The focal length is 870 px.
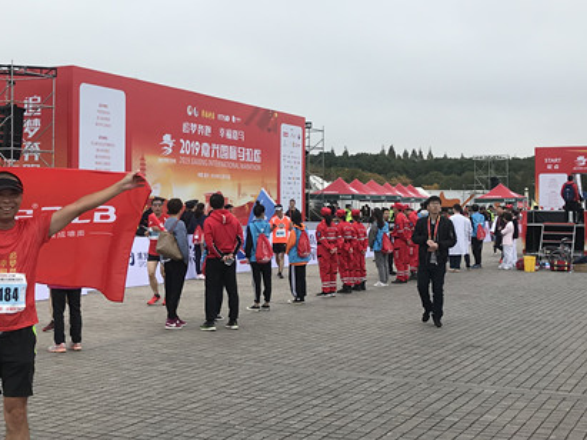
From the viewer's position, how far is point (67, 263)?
7.01 meters

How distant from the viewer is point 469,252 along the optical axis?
86.8 ft

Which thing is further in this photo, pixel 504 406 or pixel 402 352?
pixel 402 352

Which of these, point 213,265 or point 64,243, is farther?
point 213,265

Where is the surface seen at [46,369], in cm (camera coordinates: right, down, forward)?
(-262, 158, 920)

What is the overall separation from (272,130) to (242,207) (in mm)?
4641

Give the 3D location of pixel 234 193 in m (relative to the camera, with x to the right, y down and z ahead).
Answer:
(-2.11, -0.95, 31.07)

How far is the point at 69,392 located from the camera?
26.5 ft

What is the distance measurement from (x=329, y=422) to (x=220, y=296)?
599cm

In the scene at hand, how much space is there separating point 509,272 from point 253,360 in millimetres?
16267

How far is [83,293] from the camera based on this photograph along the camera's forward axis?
16668mm

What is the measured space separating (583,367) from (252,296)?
869 centimetres

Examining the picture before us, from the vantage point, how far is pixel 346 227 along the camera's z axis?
1772 centimetres

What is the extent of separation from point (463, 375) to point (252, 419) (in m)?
2.83

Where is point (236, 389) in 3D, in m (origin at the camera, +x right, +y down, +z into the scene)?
(-0.54, 1.58, 8.23)

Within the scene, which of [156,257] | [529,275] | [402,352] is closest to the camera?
[402,352]

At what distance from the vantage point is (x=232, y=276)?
12.4 meters

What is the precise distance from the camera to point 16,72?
74.6 ft

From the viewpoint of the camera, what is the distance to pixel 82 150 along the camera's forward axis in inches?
918

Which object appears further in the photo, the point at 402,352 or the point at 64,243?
the point at 402,352

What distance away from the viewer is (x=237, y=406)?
752 cm

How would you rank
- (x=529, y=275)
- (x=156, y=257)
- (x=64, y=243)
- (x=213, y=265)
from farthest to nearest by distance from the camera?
(x=529, y=275) → (x=156, y=257) → (x=213, y=265) → (x=64, y=243)

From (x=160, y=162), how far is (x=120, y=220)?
1981 centimetres
